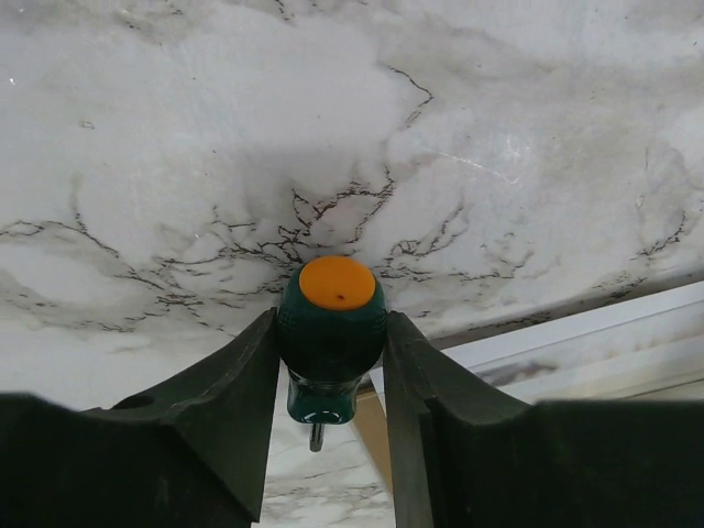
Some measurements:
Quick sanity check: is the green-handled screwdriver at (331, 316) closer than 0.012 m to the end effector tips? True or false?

False.

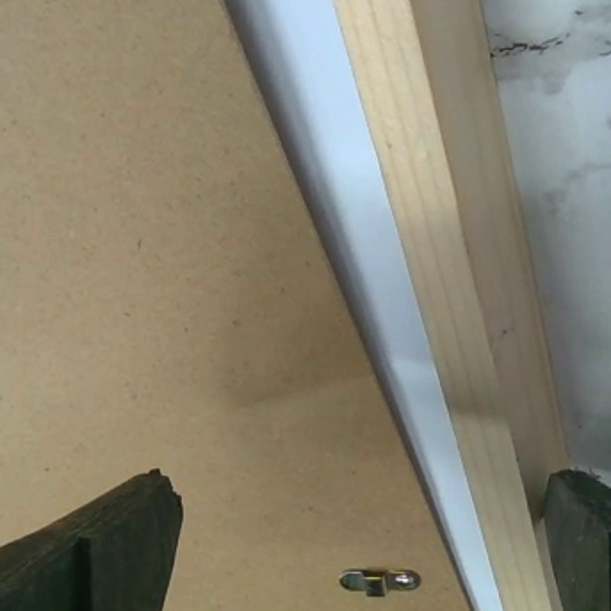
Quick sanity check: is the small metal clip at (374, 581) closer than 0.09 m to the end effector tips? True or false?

True.

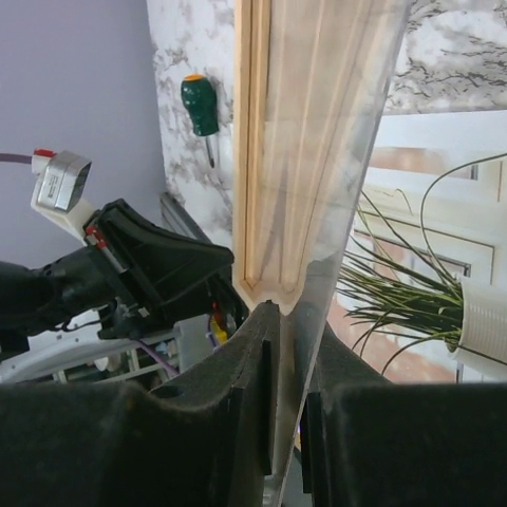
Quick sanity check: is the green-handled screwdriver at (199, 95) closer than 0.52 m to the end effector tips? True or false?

True.

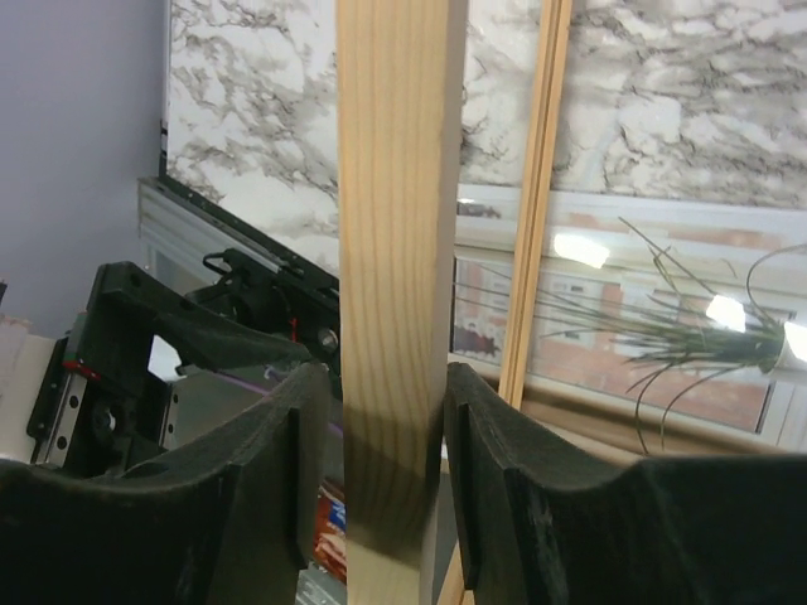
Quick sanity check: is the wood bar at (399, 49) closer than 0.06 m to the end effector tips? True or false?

False.

